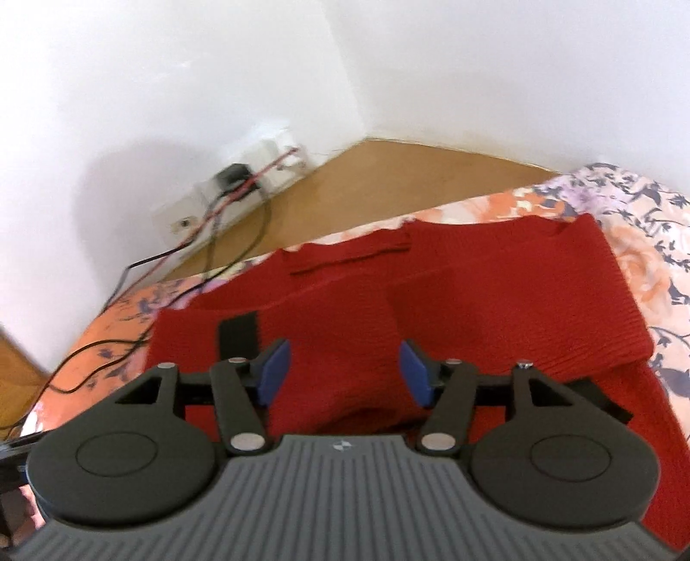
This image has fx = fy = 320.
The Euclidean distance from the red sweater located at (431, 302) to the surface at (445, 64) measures 13.9 in.
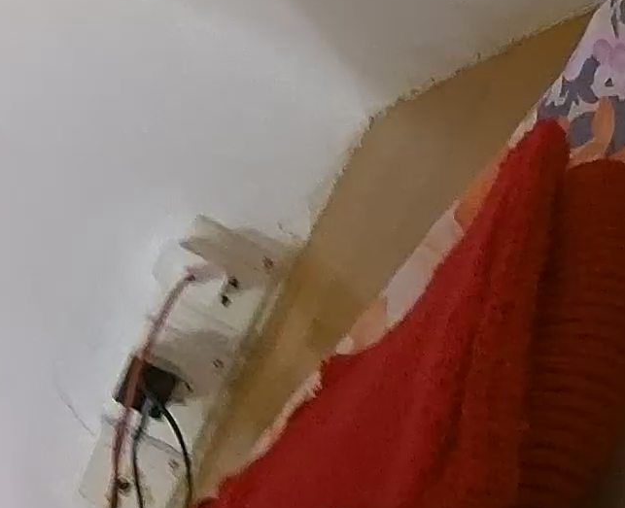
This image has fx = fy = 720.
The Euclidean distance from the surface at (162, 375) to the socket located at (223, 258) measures 4.4 in.
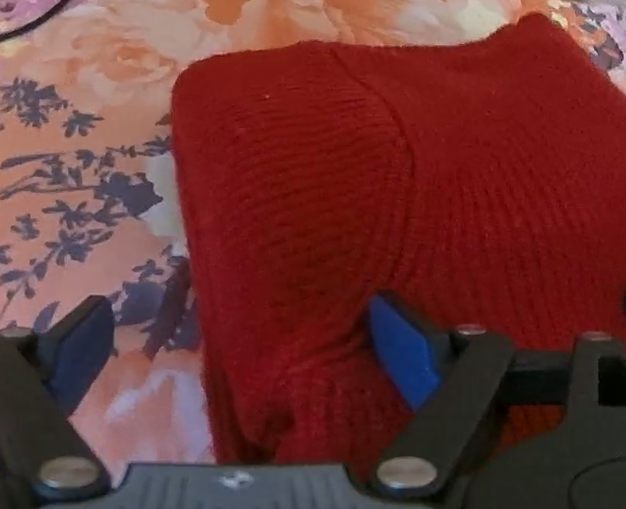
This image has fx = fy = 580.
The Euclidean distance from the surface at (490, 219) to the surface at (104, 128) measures 7.6 in.
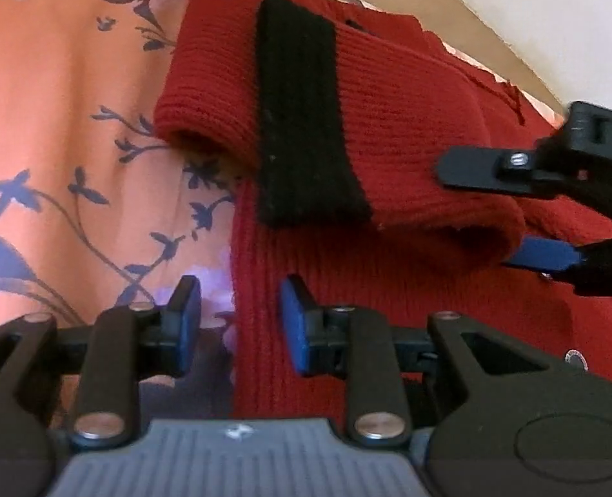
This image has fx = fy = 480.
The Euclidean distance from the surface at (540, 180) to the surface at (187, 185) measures 5.7 in.
